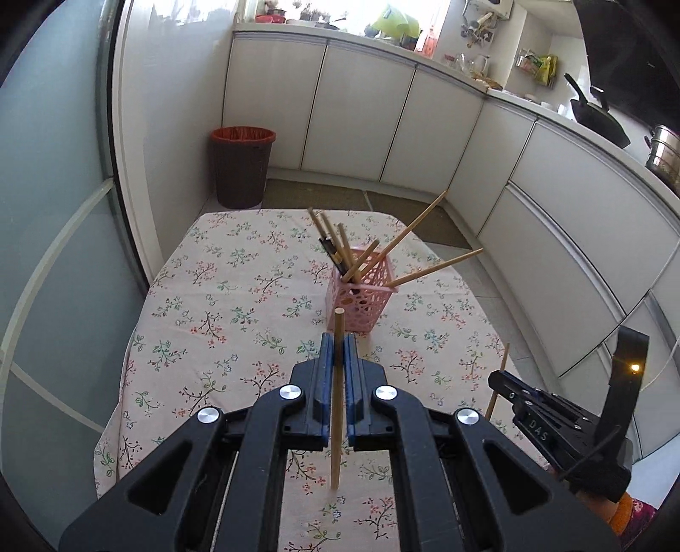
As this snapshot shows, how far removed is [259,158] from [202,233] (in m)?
0.547

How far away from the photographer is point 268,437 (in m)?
0.058

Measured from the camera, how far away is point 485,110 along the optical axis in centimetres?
95.3

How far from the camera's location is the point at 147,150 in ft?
1.415

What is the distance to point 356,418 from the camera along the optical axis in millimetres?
69

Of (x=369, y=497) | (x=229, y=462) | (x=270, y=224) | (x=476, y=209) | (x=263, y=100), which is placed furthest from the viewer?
(x=476, y=209)

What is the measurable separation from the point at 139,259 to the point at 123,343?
133 mm

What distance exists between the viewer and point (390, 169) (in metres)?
1.226

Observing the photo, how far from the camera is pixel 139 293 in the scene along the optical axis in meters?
0.344

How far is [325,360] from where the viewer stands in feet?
0.318

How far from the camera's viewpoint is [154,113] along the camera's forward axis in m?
0.400

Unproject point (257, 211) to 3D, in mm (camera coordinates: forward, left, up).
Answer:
(532, 178, 143)

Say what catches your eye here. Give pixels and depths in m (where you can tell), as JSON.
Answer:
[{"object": "dark ribbed bin", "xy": [241, 170], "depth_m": 0.866}, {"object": "pink plastic basket", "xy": [361, 302], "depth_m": 0.328}, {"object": "tablecloth", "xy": [204, 297], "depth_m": 0.361}, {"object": "round wooden chopstick", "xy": [337, 408]}]

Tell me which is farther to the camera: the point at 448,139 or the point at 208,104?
the point at 448,139

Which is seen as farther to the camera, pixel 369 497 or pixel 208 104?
pixel 208 104

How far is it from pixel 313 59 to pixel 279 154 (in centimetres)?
48.0

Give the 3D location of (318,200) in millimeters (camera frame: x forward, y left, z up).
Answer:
(1155, 97, 352)

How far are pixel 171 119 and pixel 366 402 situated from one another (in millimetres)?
780
